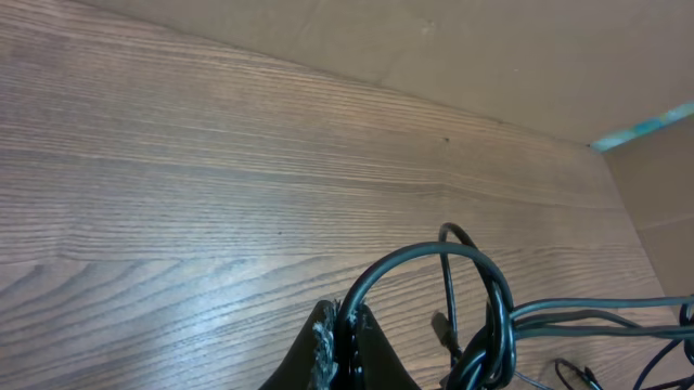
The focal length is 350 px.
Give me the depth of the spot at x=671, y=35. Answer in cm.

About 52.8 centimeters.

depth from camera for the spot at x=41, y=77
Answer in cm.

About 29.7 centimeters.

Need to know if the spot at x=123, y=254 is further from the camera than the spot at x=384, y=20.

No.

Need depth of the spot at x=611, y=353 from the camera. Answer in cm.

About 59.3 centimeters.

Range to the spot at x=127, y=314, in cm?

About 26.8 centimeters.

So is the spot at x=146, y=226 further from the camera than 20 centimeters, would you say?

Yes.

